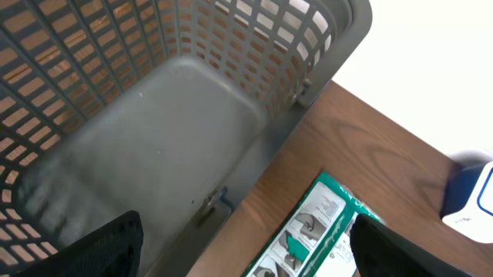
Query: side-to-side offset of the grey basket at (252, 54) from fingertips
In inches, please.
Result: right 0.2
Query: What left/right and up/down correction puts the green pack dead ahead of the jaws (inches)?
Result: right 3.6, down 10.2
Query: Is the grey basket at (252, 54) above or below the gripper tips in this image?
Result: above
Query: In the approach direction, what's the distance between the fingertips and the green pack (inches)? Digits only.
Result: 8.1
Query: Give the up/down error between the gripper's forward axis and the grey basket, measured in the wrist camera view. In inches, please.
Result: up 0.8
